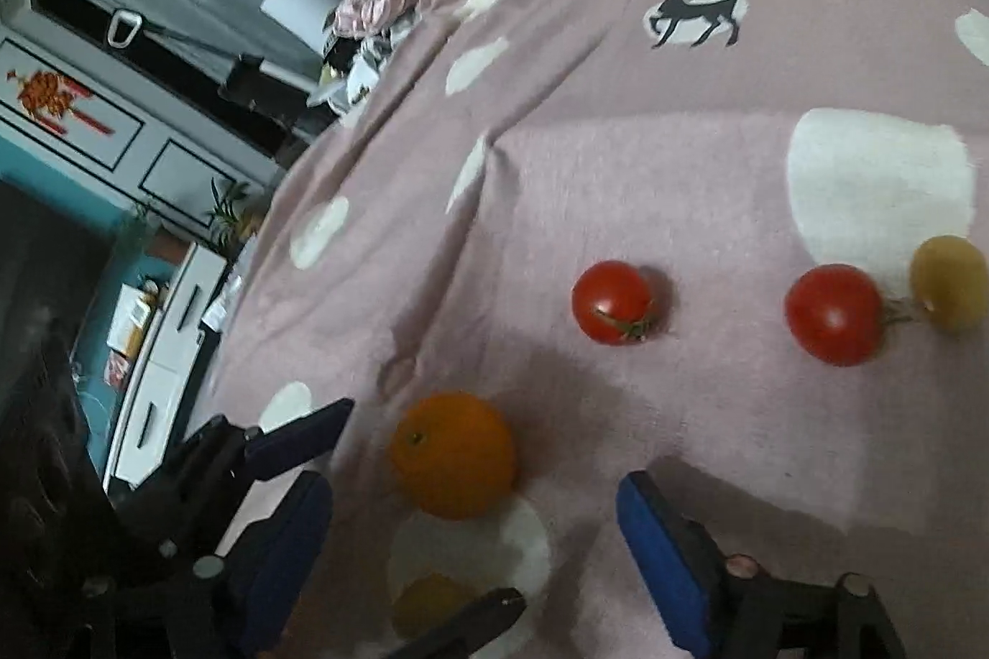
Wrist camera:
Question: In a depth visualization where nearer surfaces are drawn brighter, which would appear darker, the orange located at (450,451) or the darker red tomato located at (834,309)?
Answer: the orange

Question: Which half of the frame is the better place to drop a tool that must not touch the darker red tomato located at (834,309), left or right?
Answer: left

Question: Starting at the orange located at (450,451) and applying the offset to the darker red tomato located at (834,309) twice, on which side of the darker red tomato located at (834,309) do you land, left or right?
Answer: right

